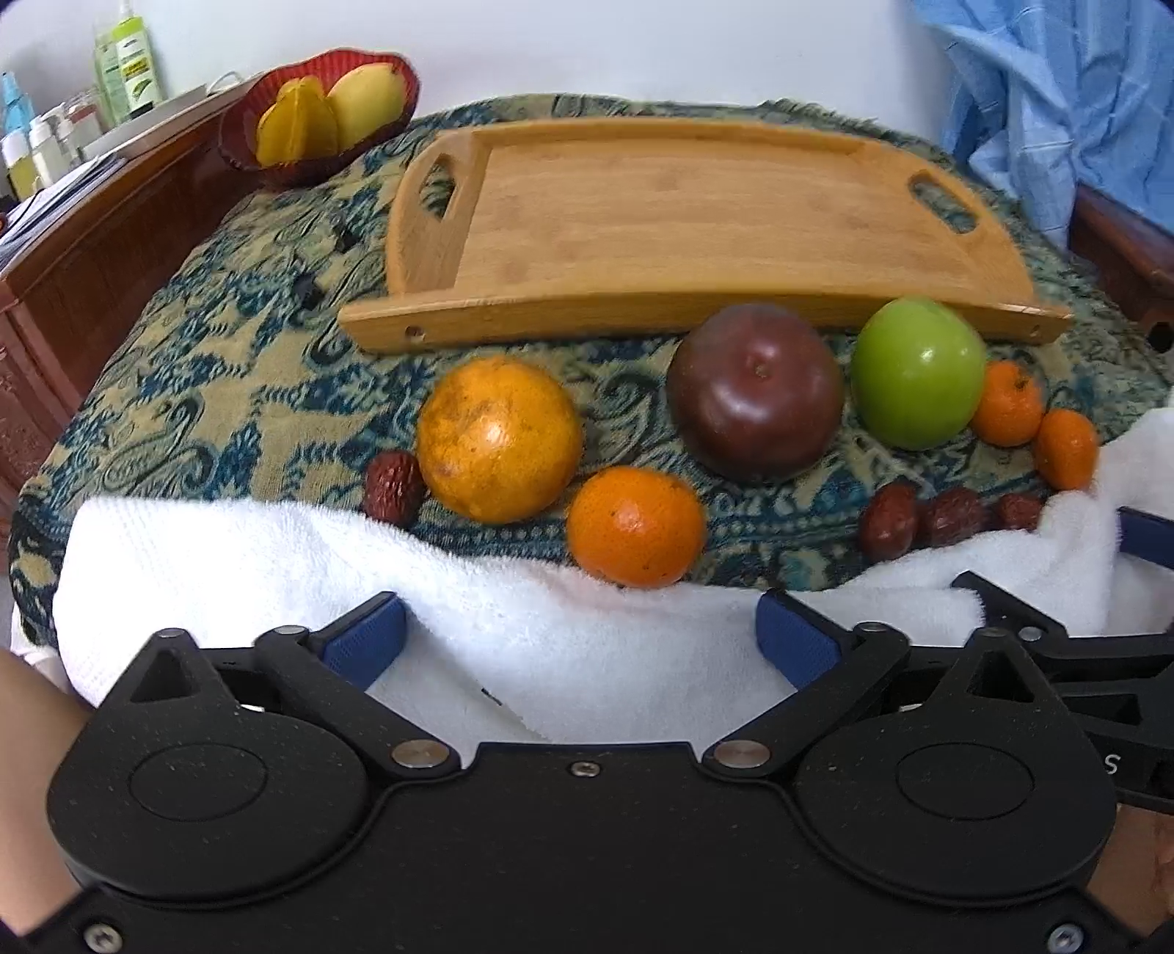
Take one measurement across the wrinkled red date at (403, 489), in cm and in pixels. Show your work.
Actual size ≈ 2.2 cm
Edges: (365, 477), (425, 496)
Apparent size = √((425 - 365)² + (496 - 477)²) = 63 px
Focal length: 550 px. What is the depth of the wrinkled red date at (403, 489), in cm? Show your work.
Depth = focal length × actual size / apparent size = 550 × 2.2 / 63 = 19.2 cm
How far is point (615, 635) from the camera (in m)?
0.139
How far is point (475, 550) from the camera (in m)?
0.175
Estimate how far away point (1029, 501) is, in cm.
16.5
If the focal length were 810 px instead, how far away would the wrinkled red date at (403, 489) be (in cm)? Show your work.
Depth = focal length × actual size / apparent size = 810 × 2.2 / 63 = 28.3 cm
